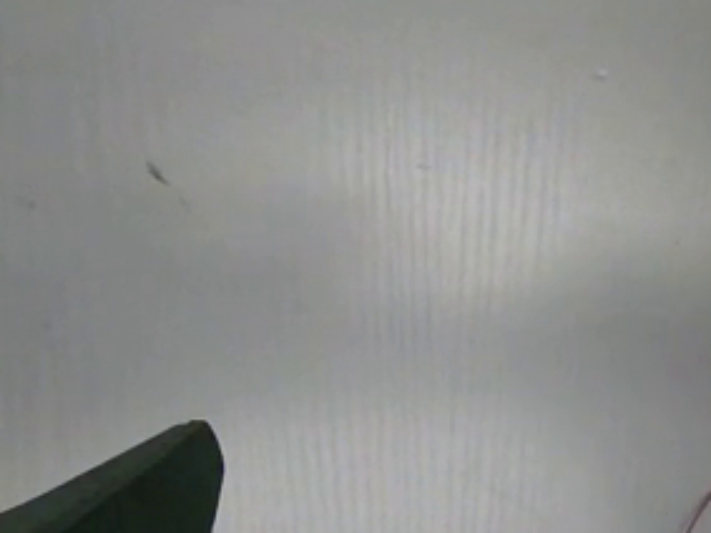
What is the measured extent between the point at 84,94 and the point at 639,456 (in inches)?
8.10

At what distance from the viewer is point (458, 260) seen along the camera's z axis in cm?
30.3

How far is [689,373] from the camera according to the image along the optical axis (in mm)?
325

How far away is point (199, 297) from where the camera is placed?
289mm

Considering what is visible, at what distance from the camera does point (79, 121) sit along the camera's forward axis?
27.7 centimetres

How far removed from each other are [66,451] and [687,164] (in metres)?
0.21

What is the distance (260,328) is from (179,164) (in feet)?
0.17

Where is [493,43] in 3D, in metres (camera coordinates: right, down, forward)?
(0.042, -0.066, 0.295)

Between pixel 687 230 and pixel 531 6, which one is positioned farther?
pixel 687 230

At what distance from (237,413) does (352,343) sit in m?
0.04

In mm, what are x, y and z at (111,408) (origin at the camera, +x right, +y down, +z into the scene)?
(-67, 40, 289)

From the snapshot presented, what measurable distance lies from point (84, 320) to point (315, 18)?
0.10m

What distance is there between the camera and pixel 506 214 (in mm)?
303

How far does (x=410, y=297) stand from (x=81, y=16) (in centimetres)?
11.7

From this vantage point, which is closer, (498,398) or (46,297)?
(46,297)

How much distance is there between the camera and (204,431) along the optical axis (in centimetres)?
15.1

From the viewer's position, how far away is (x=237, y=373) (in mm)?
294

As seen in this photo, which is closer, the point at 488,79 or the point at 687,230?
the point at 488,79

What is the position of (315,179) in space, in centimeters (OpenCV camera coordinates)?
(-1.1, -2.5, 29.1)

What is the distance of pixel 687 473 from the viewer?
1.086 feet

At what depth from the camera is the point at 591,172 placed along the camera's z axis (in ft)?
1.01
